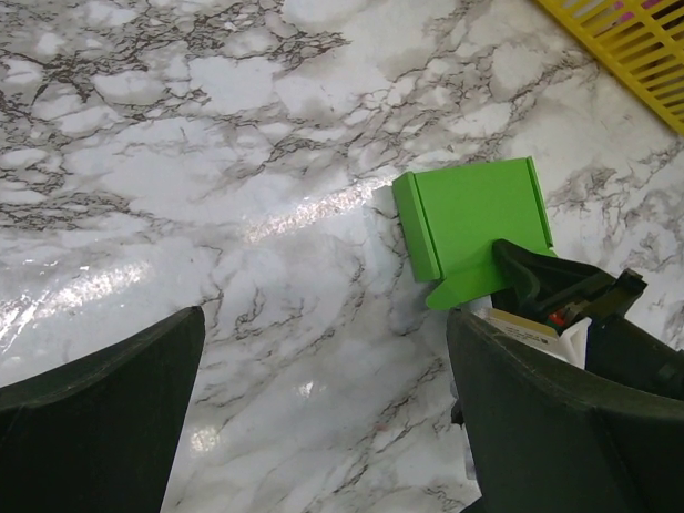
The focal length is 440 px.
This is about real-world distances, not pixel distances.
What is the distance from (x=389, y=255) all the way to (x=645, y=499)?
0.279 metres

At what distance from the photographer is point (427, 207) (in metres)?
0.319

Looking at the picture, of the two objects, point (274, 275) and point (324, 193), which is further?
point (324, 193)

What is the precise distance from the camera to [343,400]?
1.006 ft

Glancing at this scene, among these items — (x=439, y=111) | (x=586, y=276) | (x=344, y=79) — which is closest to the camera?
(x=586, y=276)

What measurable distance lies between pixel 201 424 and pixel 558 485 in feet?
0.796

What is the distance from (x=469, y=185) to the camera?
338mm

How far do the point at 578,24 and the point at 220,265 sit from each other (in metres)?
0.405

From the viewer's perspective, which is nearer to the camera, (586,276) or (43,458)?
(43,458)

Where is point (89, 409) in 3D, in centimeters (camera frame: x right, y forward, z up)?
(-4.8, 8.2, -2.9)

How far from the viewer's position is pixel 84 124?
26.3cm

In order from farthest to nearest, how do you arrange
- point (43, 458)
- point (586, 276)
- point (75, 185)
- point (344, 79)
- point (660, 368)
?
point (344, 79), point (586, 276), point (75, 185), point (660, 368), point (43, 458)

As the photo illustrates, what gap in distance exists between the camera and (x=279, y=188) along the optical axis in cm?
30.5

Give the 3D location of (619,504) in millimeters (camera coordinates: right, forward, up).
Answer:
(39, 61, -35)

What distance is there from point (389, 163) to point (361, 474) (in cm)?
23.3

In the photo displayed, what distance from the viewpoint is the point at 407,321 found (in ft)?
1.093

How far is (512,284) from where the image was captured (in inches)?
11.36

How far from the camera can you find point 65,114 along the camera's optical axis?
0.259 m

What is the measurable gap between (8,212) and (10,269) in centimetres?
3.3

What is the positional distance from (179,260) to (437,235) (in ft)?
0.590

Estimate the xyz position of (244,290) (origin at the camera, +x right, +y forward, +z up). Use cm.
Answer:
(-6.5, 28.9, -2.3)

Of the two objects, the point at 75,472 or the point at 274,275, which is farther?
the point at 274,275

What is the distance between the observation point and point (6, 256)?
0.240m
